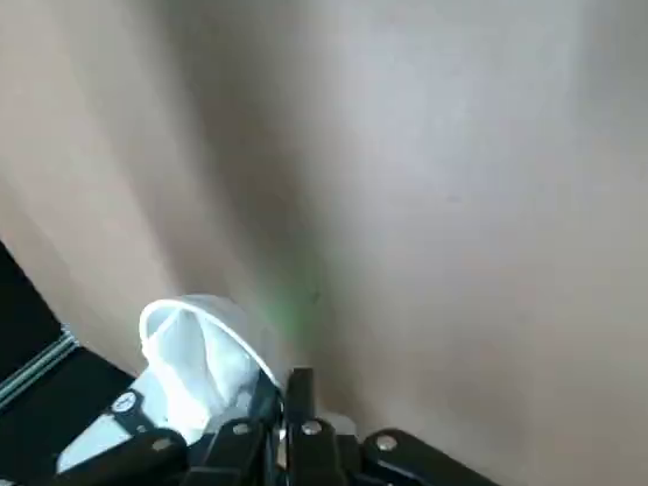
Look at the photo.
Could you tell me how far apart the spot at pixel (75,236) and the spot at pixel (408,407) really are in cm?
60.5 cm
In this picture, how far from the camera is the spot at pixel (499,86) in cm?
24.5 cm
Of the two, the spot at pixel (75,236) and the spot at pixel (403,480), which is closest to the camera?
the spot at pixel (403,480)
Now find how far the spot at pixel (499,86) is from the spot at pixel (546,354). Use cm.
20.5 cm
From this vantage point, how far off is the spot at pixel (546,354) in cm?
33.9 cm
